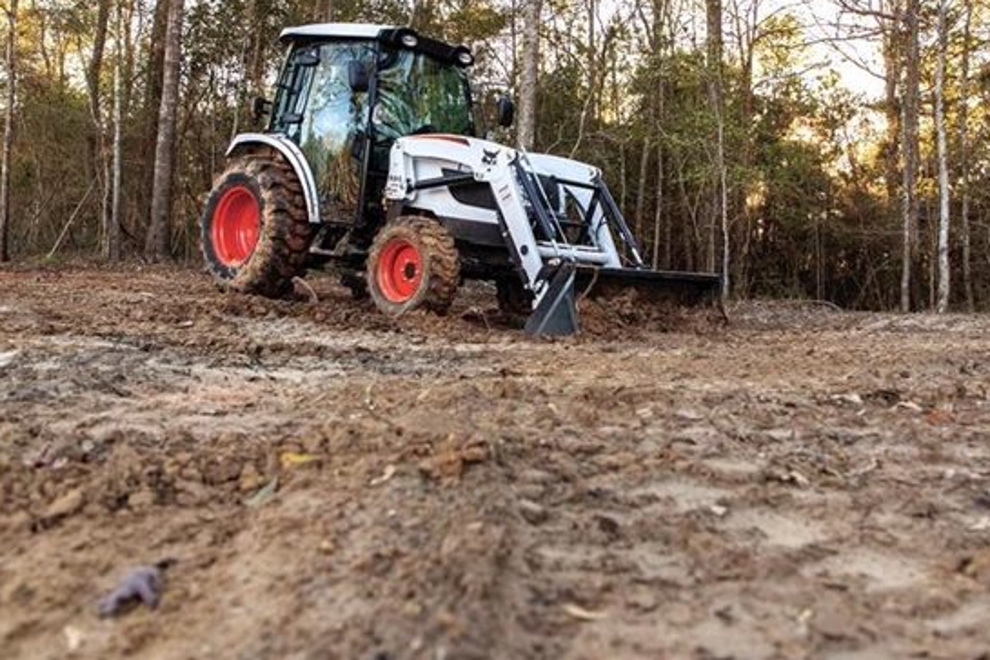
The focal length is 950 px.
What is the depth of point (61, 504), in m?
2.402
